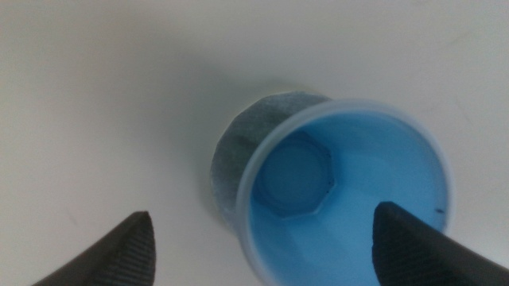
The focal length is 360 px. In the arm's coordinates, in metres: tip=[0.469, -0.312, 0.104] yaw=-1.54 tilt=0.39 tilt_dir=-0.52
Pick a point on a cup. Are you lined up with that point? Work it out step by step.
Cup: at (319, 156)
Spot straight below the gripper: (237, 202)
Offset right in the picture ≈ 0.047 m
Offset up in the picture ≈ 0.021 m
Picture right, in the arm's axes = (cos(yaw), sin(yaw)) = (cos(-1.54), sin(-1.54)) = (0.031, -1.000)
Picture up, in the arm's axes = (-sin(yaw), cos(yaw)) = (1.000, 0.031)
Move = offset right × picture right + offset up × picture up = 0.047 × (0.031, -1.000) + 0.021 × (1.000, 0.031) = (0.022, -0.046) m
Goal = tip + move = (0.469, -0.312) + (0.022, -0.046) = (0.491, -0.358) m
Length of the move = √(0.022² + (-0.046)²) = 0.051 m
Lined up (within 0.02 m)? 0.051 ≥ 0.02, so no
